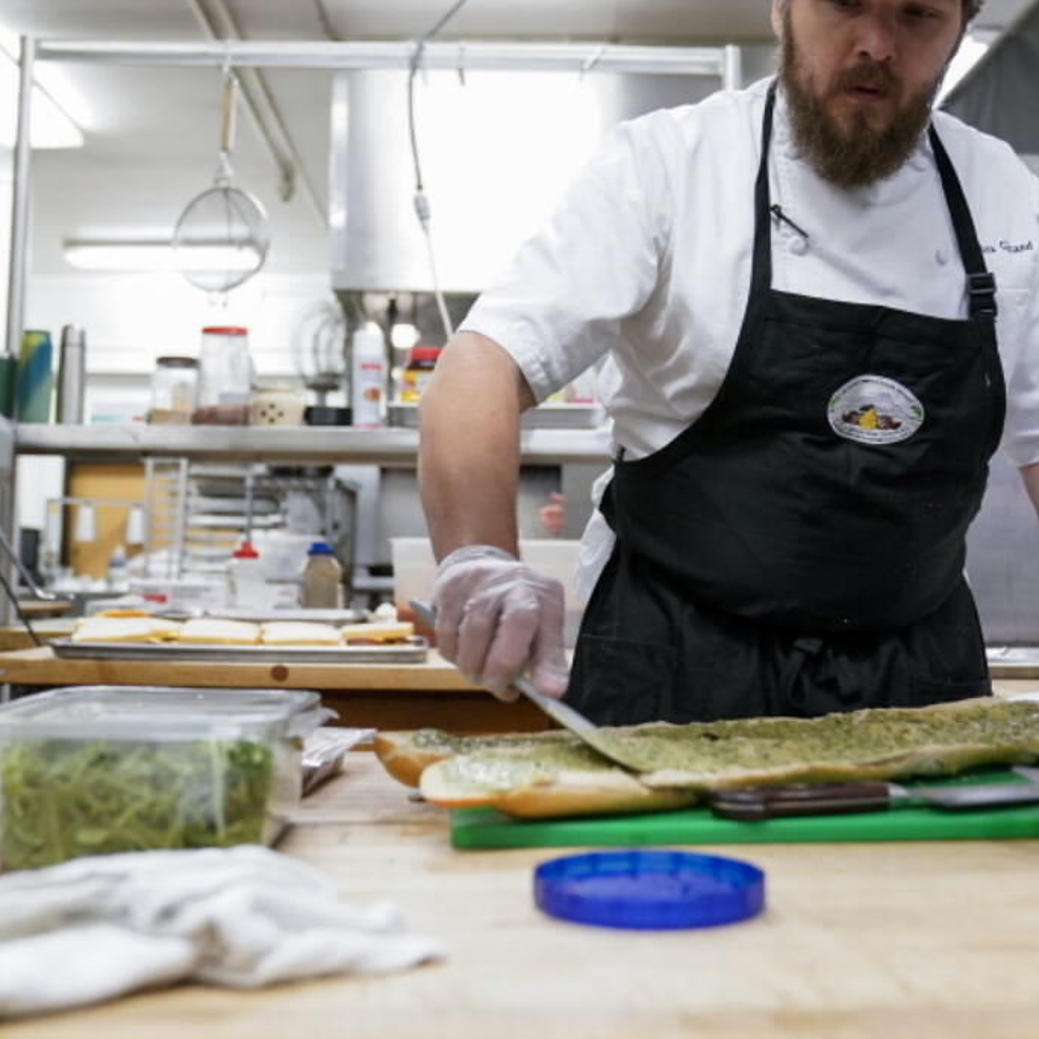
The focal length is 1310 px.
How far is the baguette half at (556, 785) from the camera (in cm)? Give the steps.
Edges: (419, 794), (690, 796)
True size: about 21.0 cm
Apparent size = sqrt((690 - 419)^2 + (796 - 794)^2) = 271 px
Depth = focal length * true size / apparent size = 1310 * 21.0 / 271 = 101.5 cm
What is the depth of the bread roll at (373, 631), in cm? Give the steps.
Edges: (341, 635), (413, 630)
True size: about 14.2 cm
Apparent size = sqrt((413 - 341)^2 + (635 - 630)^2) = 72 px
Depth = focal length * true size / apparent size = 1310 * 14.2 / 72 = 258.4 cm
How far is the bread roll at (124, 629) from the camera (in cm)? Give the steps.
Edges: (74, 628), (176, 628)
True size: about 19.9 cm
Apparent size = 176 - 74 = 102 px
Depth = focal length * true size / apparent size = 1310 * 19.9 / 102 = 255.6 cm
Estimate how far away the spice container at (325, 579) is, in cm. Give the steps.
Edges: (322, 540), (321, 609)
True size: about 19.0 cm
Apparent size = sqrt((322 - 321)^2 + (609 - 540)^2) = 69 px
Depth = focal length * true size / apparent size = 1310 * 19.0 / 69 = 360.7 cm
